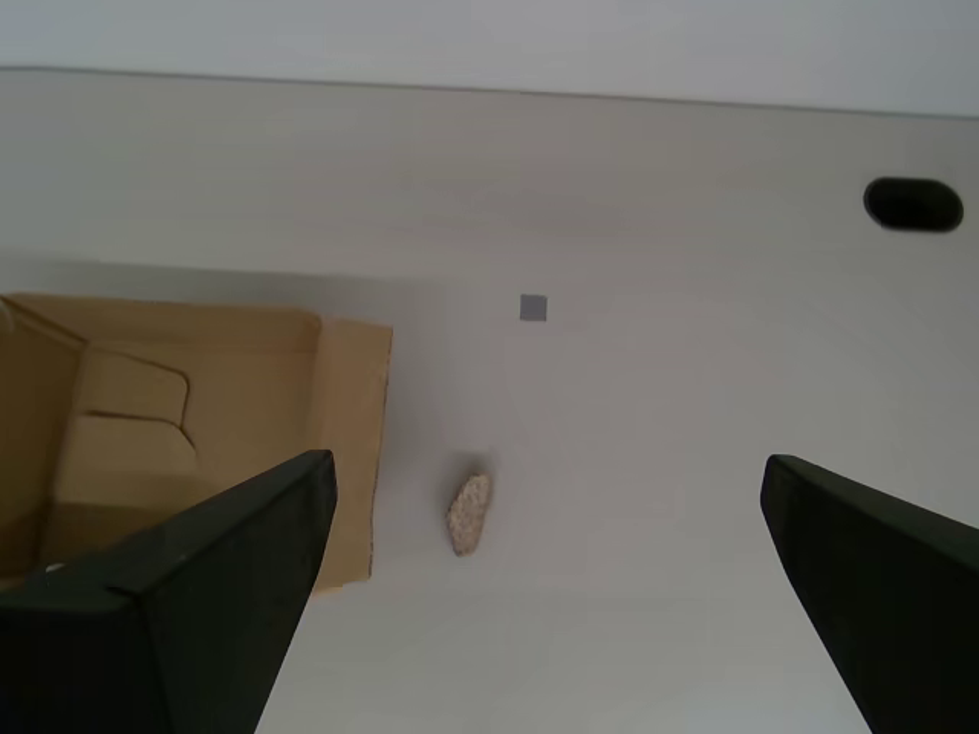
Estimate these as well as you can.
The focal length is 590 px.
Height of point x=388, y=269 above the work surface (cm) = 0.0
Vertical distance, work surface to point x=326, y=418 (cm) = 12.7
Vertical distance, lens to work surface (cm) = 51.3
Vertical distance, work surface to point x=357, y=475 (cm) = 15.0
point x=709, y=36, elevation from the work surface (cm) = 6.6
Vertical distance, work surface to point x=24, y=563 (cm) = 1.9
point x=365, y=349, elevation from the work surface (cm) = 14.5
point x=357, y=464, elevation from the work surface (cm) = 14.9
